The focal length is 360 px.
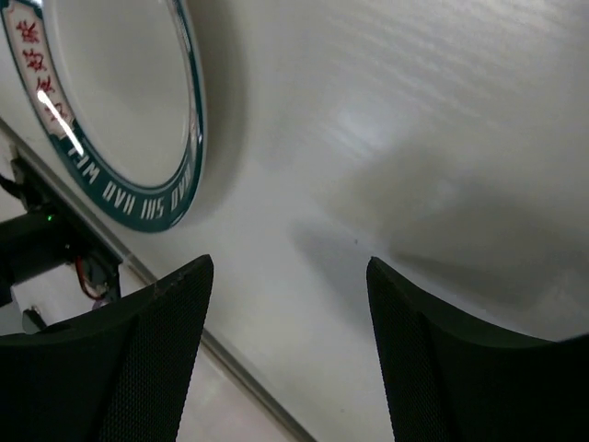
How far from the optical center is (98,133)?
10.46 inches

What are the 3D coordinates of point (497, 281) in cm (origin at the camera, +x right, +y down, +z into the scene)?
(7.2, 2.3, 13.2)

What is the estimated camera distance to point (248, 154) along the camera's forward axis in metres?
0.186

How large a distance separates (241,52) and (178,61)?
0.043 metres

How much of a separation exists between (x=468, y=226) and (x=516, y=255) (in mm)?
18

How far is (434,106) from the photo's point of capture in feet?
0.403

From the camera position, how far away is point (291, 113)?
0.526 feet

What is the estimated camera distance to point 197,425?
0.370m

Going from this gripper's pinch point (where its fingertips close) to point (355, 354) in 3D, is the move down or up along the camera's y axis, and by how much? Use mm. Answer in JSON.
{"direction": "down", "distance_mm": 54}

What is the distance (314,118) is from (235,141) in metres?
0.053

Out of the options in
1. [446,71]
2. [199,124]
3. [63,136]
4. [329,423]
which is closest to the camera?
[446,71]

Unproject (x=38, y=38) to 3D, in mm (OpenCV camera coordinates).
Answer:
(-186, -127, 251)

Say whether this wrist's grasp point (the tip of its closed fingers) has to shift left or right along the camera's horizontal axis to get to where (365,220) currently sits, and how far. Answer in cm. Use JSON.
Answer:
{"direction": "right", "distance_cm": 3.3}

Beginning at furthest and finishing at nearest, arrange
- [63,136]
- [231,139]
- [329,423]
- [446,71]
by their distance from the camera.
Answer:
1. [63,136]
2. [329,423]
3. [231,139]
4. [446,71]

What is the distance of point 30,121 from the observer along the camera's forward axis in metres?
0.347

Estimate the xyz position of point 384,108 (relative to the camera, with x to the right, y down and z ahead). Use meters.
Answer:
(0.030, -0.041, 0.134)

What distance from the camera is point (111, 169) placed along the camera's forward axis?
26.6 cm

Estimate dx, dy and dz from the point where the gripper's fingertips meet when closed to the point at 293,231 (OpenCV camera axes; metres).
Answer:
(0.001, -0.012, 0.039)

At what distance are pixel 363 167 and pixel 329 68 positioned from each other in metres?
0.041

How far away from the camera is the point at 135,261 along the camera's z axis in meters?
0.320

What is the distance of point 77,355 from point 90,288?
1.251ft

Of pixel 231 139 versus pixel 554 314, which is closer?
pixel 554 314

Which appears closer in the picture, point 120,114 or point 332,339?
point 332,339

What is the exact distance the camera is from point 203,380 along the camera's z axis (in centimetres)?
31.4

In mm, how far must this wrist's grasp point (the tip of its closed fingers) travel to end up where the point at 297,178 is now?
45

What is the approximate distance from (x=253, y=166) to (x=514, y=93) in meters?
0.120

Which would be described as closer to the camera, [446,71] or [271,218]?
[446,71]
